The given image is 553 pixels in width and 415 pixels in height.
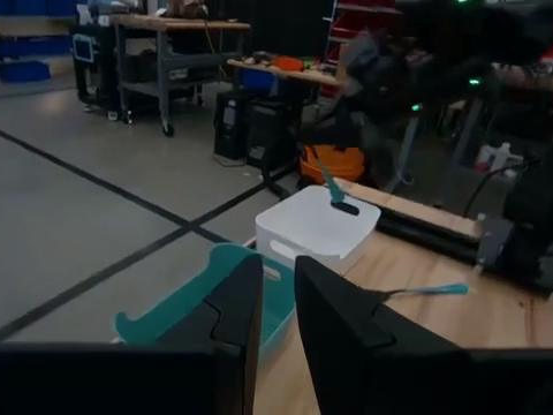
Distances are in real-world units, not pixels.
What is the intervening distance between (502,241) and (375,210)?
0.707 ft

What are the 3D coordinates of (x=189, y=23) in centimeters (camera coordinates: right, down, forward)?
(-81.2, -170.9, 341.8)

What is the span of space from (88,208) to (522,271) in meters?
2.307

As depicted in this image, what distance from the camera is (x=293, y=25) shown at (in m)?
4.170

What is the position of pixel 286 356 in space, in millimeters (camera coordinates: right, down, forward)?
(11, 178, 445)

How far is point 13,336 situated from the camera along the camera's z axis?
1382mm

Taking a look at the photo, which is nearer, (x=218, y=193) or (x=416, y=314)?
(x=416, y=314)

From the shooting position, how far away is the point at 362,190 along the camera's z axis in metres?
0.884

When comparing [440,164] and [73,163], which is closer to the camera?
[73,163]

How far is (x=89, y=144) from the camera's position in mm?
3200

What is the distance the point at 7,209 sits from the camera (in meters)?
2.164

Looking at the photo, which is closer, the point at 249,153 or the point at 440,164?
the point at 249,153

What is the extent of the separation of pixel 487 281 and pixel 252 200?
81.91 inches

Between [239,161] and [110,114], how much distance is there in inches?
67.78

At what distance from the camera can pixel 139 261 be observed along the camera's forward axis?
189.0 cm

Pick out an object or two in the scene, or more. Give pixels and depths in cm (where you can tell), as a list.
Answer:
- white bin [323, 225]: 69.4 cm
- blue-handled fork [335, 191]

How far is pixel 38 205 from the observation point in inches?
88.45

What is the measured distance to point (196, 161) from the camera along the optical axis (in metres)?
3.118
